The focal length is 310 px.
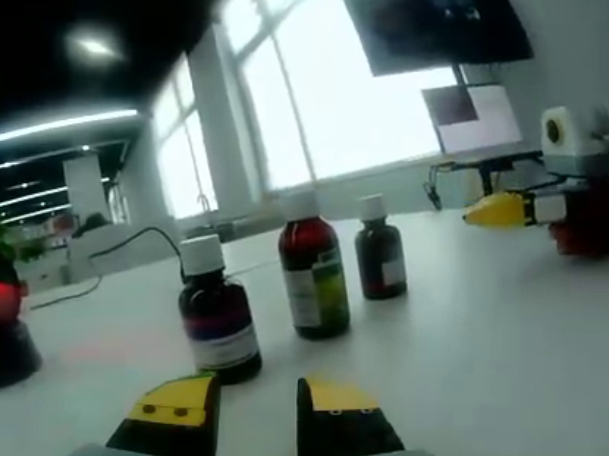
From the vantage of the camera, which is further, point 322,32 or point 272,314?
point 322,32

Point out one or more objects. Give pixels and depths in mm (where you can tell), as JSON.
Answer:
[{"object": "white table", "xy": [504, 374]}, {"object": "monitor", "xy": [438, 19], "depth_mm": 830}]

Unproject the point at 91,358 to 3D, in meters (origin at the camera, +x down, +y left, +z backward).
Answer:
(0.140, 0.223, -0.253)

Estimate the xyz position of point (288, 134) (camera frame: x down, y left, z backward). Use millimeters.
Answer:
(-645, 96, -2069)

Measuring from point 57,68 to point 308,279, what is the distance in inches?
129.66

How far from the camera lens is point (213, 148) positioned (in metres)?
2.651

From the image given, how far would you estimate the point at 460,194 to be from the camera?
4.129 feet

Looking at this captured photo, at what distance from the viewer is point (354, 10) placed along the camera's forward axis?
90.5cm

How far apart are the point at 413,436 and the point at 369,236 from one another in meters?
0.197

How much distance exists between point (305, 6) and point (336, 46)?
40.3 cm

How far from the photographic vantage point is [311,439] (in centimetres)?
7.0

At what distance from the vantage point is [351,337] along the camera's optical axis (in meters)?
0.243

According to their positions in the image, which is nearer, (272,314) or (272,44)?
(272,314)

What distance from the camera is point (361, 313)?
0.932 ft

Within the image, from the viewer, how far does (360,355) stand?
213 millimetres

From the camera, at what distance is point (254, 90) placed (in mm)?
2201

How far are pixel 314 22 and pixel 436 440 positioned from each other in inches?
81.66

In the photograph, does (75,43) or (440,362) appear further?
(75,43)
